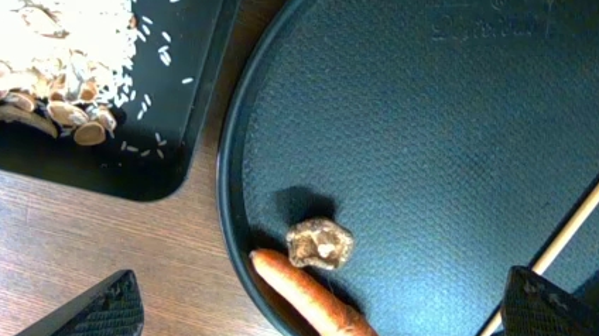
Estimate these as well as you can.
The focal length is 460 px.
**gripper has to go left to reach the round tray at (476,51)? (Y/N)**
N

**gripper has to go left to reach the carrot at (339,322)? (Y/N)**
N

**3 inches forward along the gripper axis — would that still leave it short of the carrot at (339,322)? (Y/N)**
Y

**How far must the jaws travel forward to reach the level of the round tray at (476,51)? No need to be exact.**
Approx. 0.23 metres.

